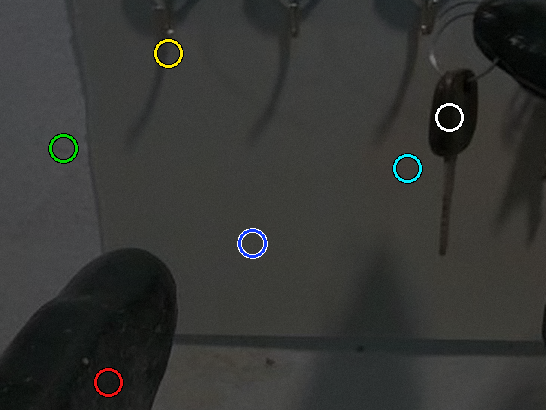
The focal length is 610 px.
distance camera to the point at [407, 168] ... 30 cm.
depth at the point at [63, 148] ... 33 cm.
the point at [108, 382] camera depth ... 7 cm.
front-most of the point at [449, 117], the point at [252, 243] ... The point at [449, 117].
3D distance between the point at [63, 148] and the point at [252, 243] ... 11 cm.
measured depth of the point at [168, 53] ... 31 cm.
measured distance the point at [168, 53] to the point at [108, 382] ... 25 cm.
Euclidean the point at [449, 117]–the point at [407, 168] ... 7 cm.
